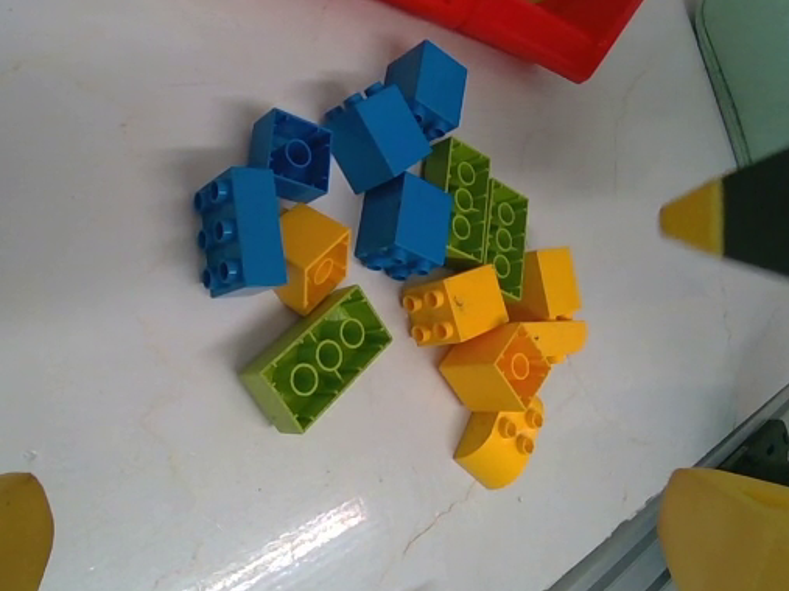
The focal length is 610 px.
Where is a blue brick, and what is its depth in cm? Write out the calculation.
Position in the image: (240, 241)
Edges: (230, 169), (245, 289)
Apparent size = sqrt((245 - 230)^2 + (289 - 169)^2) = 121 px
Physical size: about 4.7 cm
Distance = focal length * physical size / apparent size = 610 * 4.7 / 121 = 23.7 cm
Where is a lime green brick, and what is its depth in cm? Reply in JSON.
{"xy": [506, 218], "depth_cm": 35.1}
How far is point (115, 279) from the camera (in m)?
0.235
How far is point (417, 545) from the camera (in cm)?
29.8
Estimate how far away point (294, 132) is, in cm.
27.4
